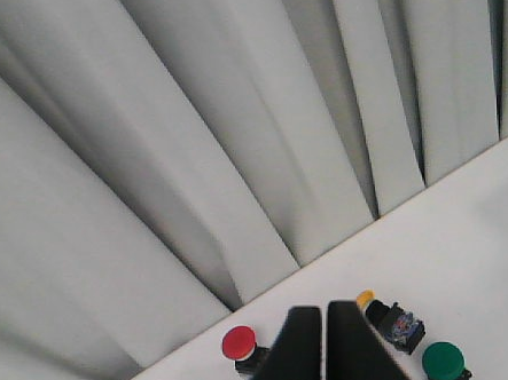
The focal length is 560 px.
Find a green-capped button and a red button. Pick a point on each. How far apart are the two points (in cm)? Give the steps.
Green-capped button: at (444, 363), depth ≈ 52.0 cm
Red button: at (240, 340), depth ≈ 60.0 cm
Offset in the image plane ≈ 20.2 cm
Depth offset = 60.0 - 52.0 = 8.0 cm
Straight-line distance = sqrt(offset in the image plane^2 + depth offset^2) = sqrt(20.2^2 + 8.0^2) = 21.7 cm
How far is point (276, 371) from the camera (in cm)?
8.8
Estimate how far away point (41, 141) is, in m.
0.459
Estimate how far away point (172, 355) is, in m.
0.707
